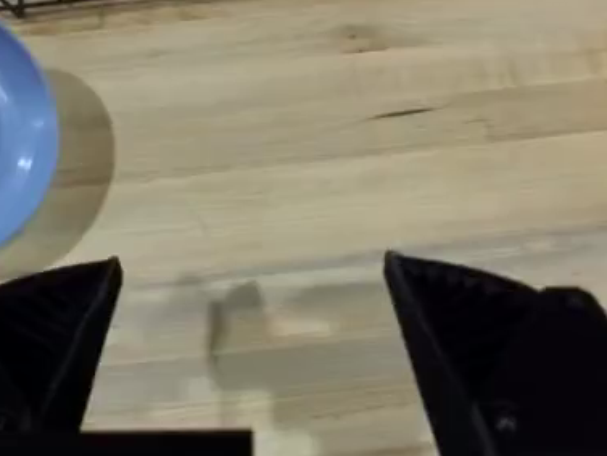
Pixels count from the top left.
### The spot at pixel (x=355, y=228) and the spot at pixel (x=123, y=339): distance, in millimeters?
about 209 millimeters

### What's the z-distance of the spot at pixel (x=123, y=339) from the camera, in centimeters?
about 46.2 centimeters

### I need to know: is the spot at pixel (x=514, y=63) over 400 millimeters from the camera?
yes

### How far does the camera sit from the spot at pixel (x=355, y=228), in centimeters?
about 49.2 centimeters

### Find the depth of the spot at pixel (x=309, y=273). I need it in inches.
about 19.1 inches

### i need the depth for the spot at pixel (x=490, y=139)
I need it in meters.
about 0.513 meters

